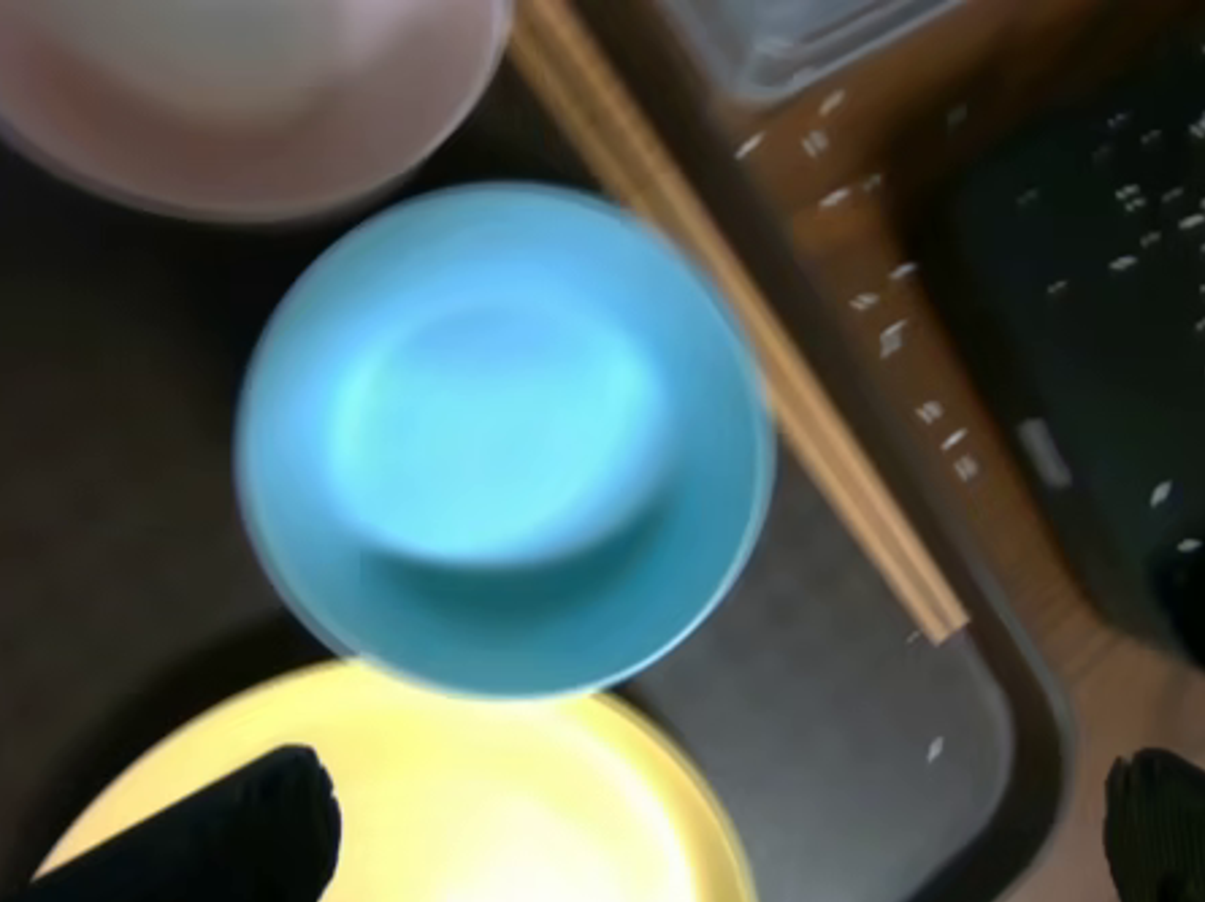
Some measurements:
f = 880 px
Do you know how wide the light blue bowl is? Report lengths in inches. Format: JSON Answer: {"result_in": 4.7}
